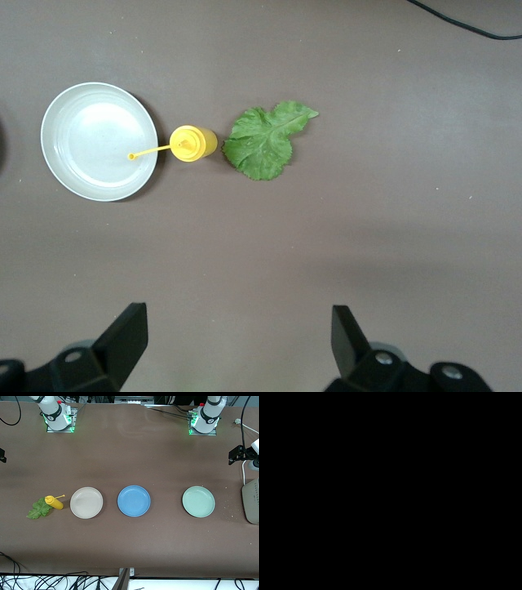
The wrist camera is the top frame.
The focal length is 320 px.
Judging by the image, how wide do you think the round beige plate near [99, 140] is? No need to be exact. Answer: 20 cm.
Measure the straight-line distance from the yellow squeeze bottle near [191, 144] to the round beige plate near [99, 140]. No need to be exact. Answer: 24 cm.
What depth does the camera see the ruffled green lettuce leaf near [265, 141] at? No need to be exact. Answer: 54 cm.
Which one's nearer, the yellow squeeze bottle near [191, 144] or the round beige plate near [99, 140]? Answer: The yellow squeeze bottle.
